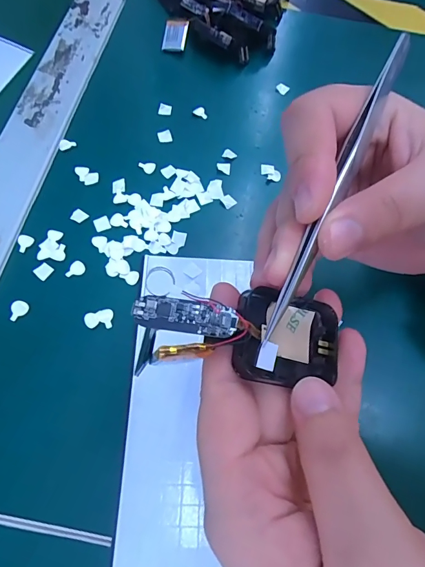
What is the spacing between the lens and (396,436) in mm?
228

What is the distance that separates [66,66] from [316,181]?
0.261 m

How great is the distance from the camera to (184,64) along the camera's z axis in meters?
0.306

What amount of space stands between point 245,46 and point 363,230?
0.249 metres

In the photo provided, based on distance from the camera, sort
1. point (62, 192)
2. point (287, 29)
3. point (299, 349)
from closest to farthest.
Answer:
point (299, 349)
point (62, 192)
point (287, 29)

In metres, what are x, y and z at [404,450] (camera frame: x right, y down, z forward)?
(0.113, 0.098, 0.226)

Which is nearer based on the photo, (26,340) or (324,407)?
(324,407)

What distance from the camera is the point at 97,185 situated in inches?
10.09

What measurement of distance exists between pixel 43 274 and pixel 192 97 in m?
0.171

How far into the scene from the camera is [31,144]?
264 millimetres

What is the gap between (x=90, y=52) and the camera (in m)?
0.304

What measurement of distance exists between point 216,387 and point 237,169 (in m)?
0.184

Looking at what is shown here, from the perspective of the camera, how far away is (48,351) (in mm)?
214

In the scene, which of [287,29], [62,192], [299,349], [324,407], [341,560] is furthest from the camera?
[287,29]

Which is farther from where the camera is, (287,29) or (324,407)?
(287,29)

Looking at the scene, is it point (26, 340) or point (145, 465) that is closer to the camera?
point (145, 465)

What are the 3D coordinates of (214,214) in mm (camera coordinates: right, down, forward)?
(1, -46, 255)

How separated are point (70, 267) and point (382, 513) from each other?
196mm

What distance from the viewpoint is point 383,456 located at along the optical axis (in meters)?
0.224

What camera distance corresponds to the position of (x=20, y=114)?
27.5 cm

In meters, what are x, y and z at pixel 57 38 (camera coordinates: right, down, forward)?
(-0.124, -0.195, 0.308)

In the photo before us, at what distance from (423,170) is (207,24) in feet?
0.828

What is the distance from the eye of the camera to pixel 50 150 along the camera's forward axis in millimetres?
263
